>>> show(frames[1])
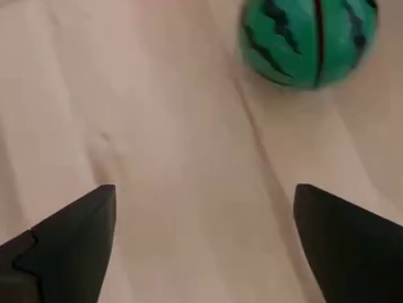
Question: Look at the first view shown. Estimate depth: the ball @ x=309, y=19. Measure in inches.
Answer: Its depth is about 5.5 inches.

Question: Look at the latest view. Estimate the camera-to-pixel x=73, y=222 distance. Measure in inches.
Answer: Depth: 3.0 inches.

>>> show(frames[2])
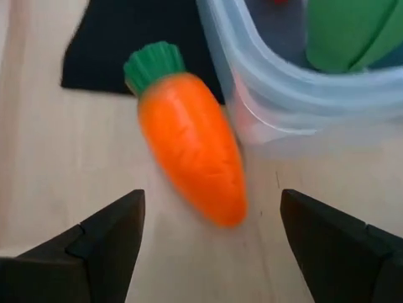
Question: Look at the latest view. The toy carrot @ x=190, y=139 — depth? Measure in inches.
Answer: It's about 4.3 inches away.

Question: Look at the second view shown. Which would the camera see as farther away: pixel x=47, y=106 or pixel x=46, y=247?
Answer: Pixel x=47, y=106 is further.

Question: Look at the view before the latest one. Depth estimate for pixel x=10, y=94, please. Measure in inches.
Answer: It's roughly 7.5 inches from the lens.

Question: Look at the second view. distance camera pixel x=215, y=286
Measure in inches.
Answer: The camera is 4.7 inches from pixel x=215, y=286.

